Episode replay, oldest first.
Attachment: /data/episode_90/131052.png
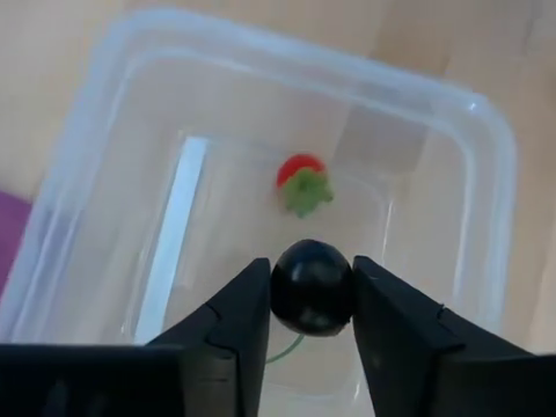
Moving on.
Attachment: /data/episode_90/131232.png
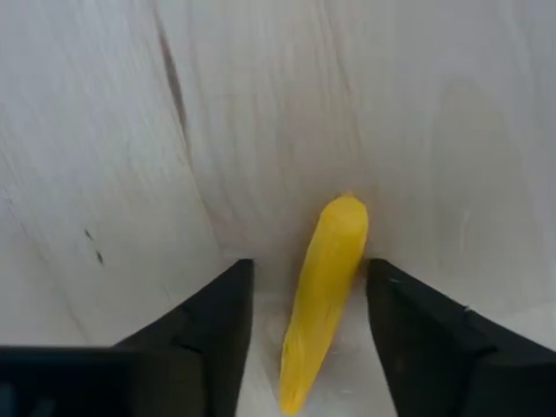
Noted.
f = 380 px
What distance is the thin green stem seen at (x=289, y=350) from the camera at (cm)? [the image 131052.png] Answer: 18.9cm
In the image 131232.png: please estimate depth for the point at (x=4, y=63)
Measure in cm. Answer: 8.9cm
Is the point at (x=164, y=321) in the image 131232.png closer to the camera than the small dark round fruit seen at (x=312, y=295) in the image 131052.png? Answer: yep
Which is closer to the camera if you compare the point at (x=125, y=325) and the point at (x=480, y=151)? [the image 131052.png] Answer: the point at (x=125, y=325)
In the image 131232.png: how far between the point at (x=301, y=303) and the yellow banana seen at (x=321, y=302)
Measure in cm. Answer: 0.5cm
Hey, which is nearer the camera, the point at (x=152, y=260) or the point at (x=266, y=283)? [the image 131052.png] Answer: the point at (x=266, y=283)
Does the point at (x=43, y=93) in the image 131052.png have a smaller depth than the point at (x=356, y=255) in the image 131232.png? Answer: nope
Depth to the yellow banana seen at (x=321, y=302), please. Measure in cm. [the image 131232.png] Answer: 9.8cm
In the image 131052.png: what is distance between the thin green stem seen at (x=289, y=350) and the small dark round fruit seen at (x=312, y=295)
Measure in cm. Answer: 10.7cm
